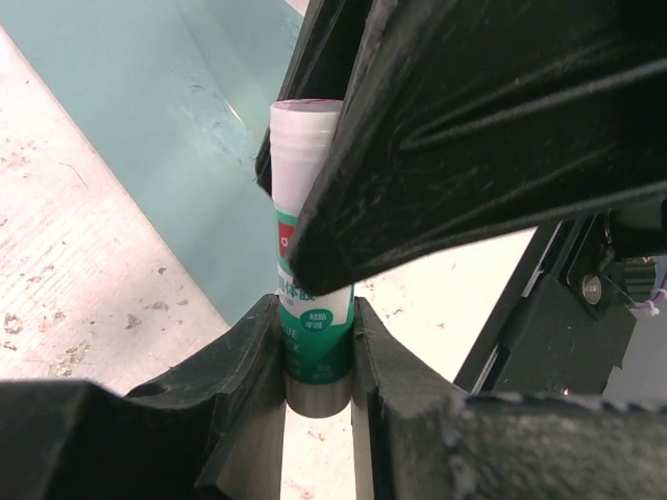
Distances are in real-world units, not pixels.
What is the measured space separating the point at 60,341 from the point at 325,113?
0.213 metres

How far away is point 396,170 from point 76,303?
219 mm

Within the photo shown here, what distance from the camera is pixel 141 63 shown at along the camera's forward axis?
26.6cm

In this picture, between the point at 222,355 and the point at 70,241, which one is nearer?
the point at 222,355

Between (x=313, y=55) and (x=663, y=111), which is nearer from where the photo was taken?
(x=663, y=111)

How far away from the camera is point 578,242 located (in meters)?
0.439

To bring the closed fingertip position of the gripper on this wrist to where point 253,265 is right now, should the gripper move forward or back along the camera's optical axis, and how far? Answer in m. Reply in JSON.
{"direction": "forward", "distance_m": 0.137}

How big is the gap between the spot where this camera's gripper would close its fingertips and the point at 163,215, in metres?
0.153

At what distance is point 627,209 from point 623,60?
1.403 feet

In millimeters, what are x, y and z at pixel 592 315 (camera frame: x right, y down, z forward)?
(256, 64, 443)

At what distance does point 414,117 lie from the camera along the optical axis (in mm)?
79

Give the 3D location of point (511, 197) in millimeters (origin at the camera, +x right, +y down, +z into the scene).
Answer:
(35, -10, 89)

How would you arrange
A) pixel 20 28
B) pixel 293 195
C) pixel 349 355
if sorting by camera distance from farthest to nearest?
pixel 20 28 → pixel 349 355 → pixel 293 195

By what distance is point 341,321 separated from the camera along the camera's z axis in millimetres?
113

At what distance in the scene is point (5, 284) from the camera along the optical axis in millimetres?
224

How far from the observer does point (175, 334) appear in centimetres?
26.1

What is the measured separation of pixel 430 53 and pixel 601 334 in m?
0.469

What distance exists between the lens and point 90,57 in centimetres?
25.3

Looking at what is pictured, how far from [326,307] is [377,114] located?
50 mm

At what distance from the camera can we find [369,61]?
0.257 feet

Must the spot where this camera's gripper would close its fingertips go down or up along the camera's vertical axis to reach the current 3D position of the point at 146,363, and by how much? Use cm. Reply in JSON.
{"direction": "down", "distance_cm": 4.5}

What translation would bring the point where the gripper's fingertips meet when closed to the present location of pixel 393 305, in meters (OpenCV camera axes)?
(0.050, 0.023, 0.187)

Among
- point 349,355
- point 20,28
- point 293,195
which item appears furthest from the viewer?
point 20,28

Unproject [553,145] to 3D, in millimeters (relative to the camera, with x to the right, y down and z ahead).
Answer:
(42, -20, 85)

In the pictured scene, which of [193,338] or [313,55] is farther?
[193,338]

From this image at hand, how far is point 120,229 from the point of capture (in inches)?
9.94

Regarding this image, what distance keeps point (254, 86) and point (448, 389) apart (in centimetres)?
26.8
